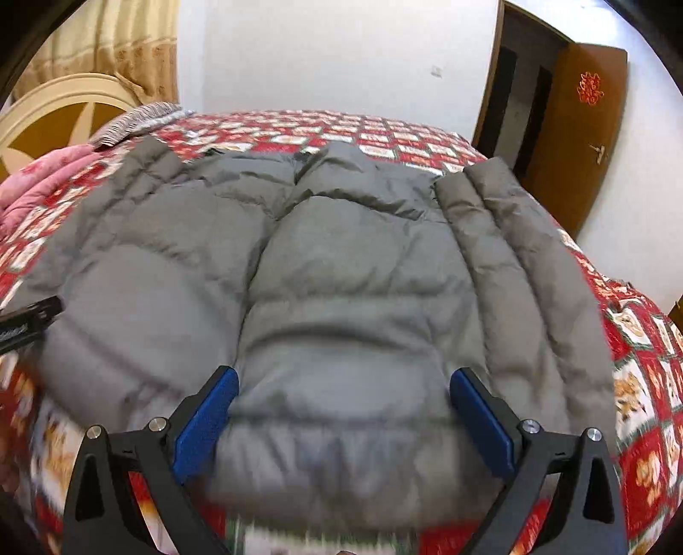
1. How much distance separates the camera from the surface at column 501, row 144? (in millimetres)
2941mm.
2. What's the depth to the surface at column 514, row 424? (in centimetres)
6.4cm.
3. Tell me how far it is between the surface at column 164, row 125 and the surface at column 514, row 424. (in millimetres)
1586mm.
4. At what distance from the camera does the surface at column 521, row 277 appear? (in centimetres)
13.9cm.
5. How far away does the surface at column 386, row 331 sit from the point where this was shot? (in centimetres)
11.9cm.
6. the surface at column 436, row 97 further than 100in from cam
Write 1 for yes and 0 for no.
0
